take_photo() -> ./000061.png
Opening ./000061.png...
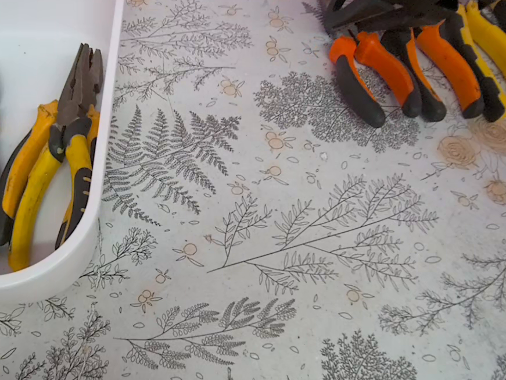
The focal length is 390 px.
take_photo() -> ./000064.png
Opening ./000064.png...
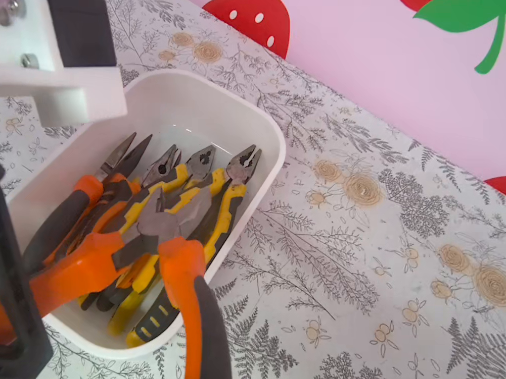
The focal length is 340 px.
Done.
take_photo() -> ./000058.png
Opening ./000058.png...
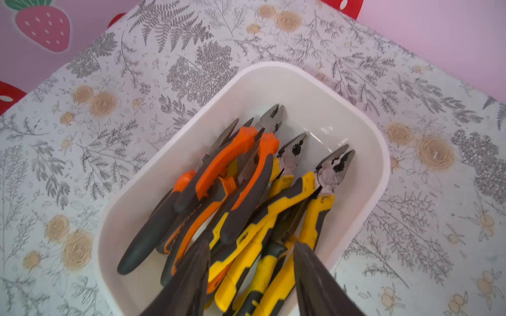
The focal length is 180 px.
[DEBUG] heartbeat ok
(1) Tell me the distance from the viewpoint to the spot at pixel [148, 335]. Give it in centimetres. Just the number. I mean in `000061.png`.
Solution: 21.6
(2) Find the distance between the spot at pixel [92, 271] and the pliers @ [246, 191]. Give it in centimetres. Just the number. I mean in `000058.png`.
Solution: 20.7
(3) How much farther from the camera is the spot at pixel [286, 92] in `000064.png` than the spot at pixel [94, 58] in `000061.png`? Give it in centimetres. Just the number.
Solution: 17.7
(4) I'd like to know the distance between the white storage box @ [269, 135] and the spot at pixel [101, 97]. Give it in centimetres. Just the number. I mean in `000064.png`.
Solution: 21.4
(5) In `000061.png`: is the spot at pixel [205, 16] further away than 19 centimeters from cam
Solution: yes
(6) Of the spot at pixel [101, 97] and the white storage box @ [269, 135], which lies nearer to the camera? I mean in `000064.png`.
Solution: spot at pixel [101, 97]
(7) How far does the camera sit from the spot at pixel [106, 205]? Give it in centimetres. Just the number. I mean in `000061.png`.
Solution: 24.9
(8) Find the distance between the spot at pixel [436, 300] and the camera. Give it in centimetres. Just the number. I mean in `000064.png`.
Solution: 34.4
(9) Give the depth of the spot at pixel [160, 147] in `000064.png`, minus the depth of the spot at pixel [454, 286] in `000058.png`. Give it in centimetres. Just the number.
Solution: 18.5
